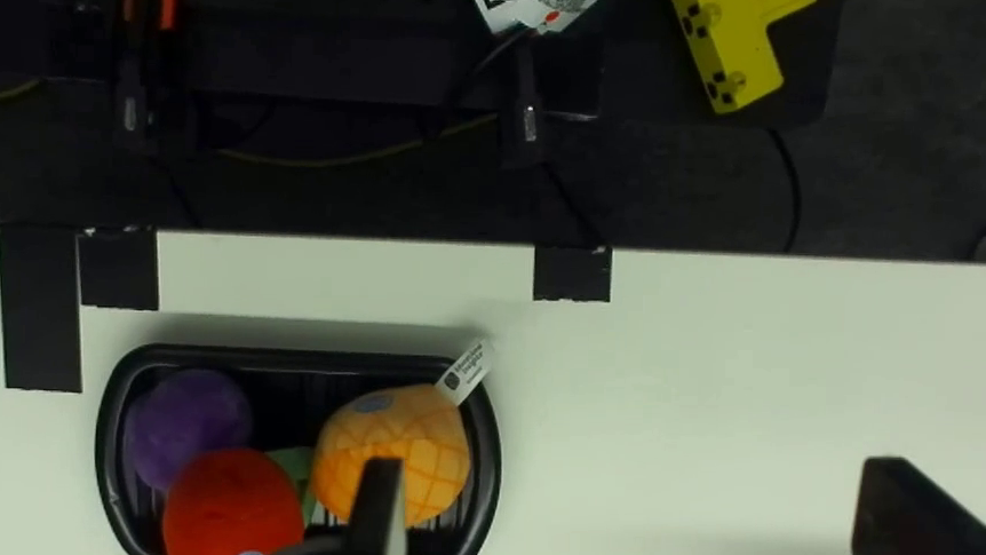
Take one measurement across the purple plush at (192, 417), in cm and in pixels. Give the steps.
Physical size ≈ 7.9 cm
Endpoints: (128, 456), (240, 390)
Size in pixels = √((240 − 128)² + (456 − 390)²) = 130 px
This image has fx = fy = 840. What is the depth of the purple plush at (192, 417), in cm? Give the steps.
Distance from the camera = focal length × physical size ÷ size in pixels = 840 × 7.9 ÷ 130 = 51.0 cm
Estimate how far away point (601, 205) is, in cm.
131.2
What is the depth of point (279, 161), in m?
1.283
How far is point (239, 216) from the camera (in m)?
1.311
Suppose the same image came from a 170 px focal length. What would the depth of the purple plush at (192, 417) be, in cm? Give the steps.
Distance from the camera = focal length × physical size ÷ size in pixels = 170 × 7.9 ÷ 130 = 10.3 cm
